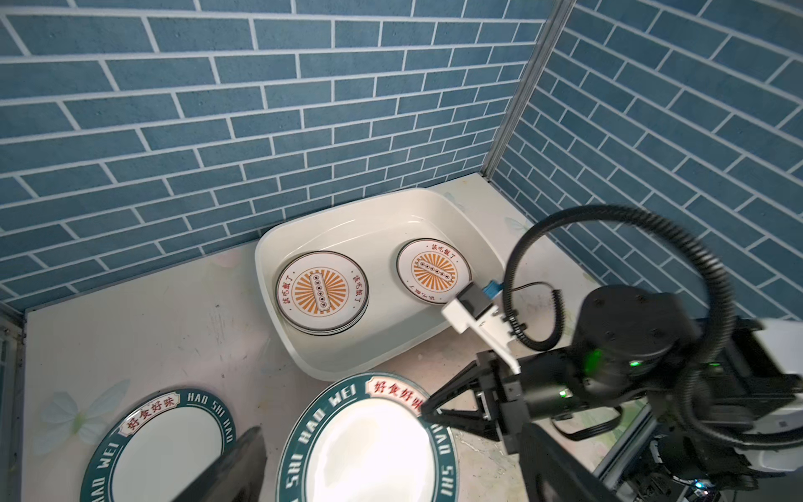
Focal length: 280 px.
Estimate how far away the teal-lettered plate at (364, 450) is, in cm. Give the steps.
Actual size ≈ 17.7 cm
Opposite edges: (289, 437), (452, 437)
Size in the image = 452 − 289 = 163 px
Depth = focal length × actual size / size in the image = 280 × 17.7 / 163 = 30.4 cm
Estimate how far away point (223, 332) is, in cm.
52.1
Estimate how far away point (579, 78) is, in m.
0.698
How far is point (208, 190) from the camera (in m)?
0.532
